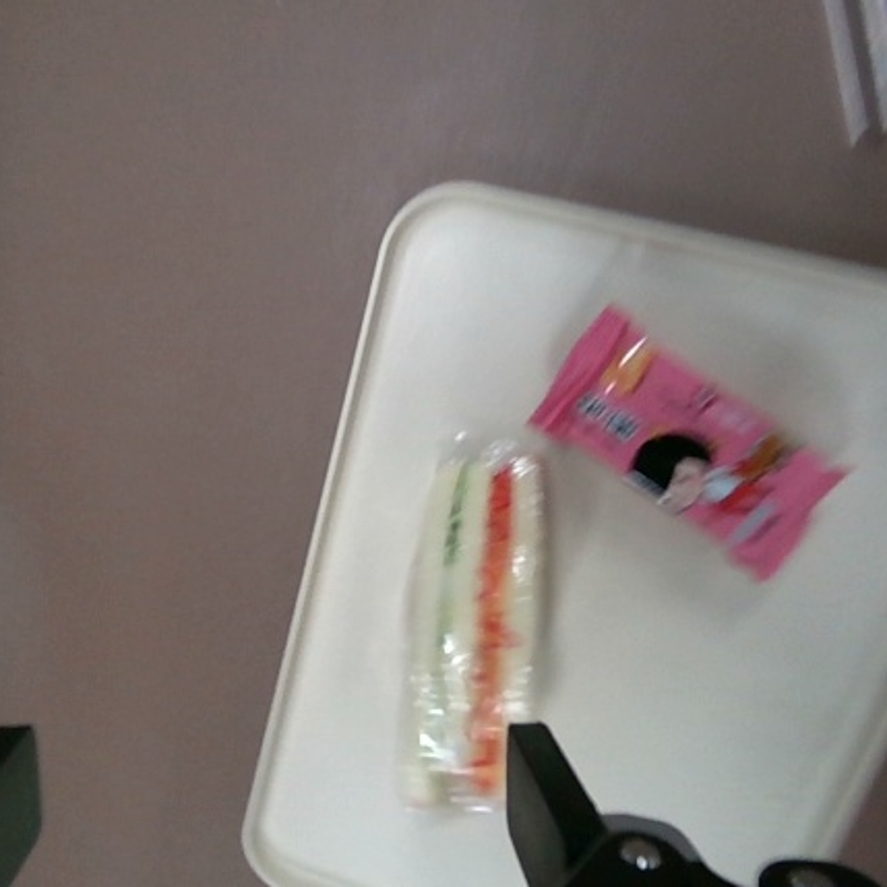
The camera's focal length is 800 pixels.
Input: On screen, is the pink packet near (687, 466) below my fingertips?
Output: No
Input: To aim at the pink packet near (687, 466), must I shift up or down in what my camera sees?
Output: Up
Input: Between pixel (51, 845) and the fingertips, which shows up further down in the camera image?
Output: Pixel (51, 845)
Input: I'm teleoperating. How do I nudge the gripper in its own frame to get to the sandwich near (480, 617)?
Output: Right 70 millimetres, then down 32 millimetres, then forward 164 millimetres
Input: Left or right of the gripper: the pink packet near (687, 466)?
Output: Right
